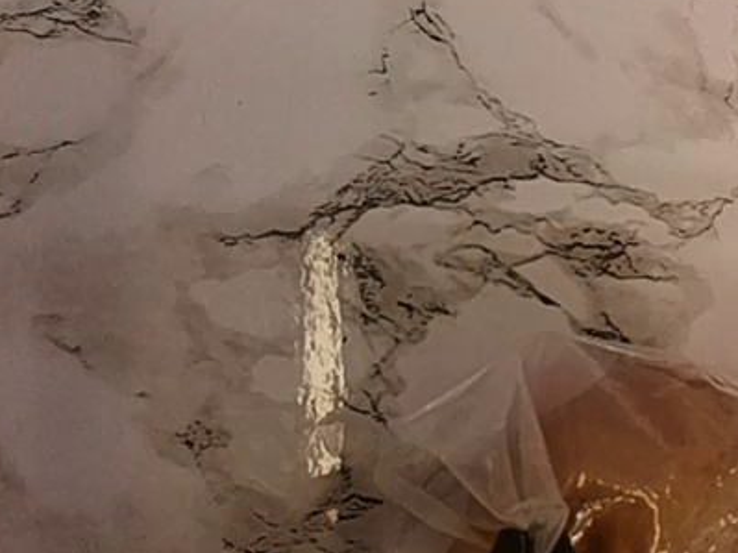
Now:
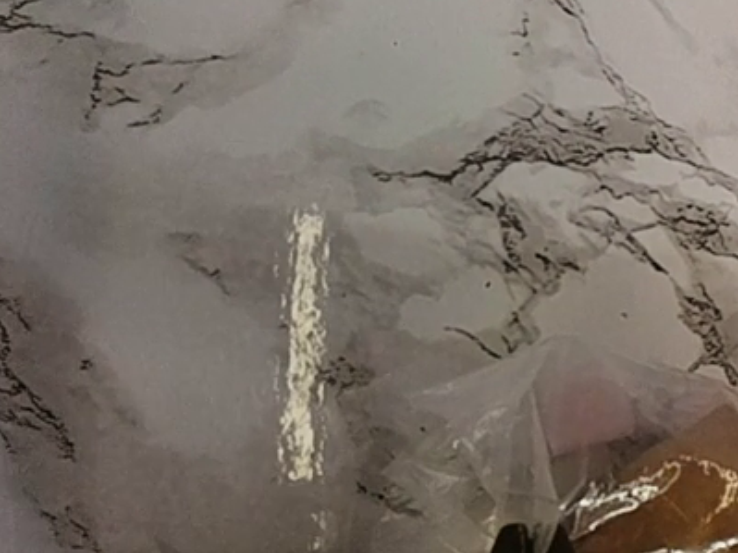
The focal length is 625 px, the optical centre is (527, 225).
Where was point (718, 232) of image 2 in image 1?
[624, 253]
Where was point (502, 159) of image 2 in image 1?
[356, 208]
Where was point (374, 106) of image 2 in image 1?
[218, 171]
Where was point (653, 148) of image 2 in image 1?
[540, 173]
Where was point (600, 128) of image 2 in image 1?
[472, 159]
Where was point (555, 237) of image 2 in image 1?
[420, 282]
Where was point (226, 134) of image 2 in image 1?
[79, 216]
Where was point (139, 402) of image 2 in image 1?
[21, 469]
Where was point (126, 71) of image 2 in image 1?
out of view
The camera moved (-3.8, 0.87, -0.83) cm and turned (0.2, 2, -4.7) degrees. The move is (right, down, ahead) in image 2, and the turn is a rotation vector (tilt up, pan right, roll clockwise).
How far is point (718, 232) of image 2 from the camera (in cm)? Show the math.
Same point in image 1: (624, 253)
Lens distortion: small
With the camera's turn undone = (624, 253) rotated by (-0.2, -2, 4.7) degrees = (599, 262)
Parallax in x = 599 - 718 = -119 px
Pixels from centre = 599 - 527 = 72 px
Depth = (focal length * move right - pixels from centre * move ahead) / parallax = (625 * (-3.8) - 72 * (-0.83)) / (-119) = (-2375 - (-59.76)) / (-119) = -2315.24 / (-119) = 19.5 cm
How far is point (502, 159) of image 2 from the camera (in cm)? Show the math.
Same point in image 1: (356, 208)
Lens distortion: small
With the camera's turn undone = (356, 208) rotated by (-0.2, -2, 4.7) degrees = (334, 195)
Parallax in x = 334 - 502 = -168 px
Pixels from centre = 334 - 527 = -193 px
Depth = (focal length * move right - pixels from centre * move ahead) / parallax = (625 * (-3.8) - (-193) * (-0.83)) / (-168) = (-2375 - 160.19) / (-168) = -2535.19 / (-168) = 15.1 cm
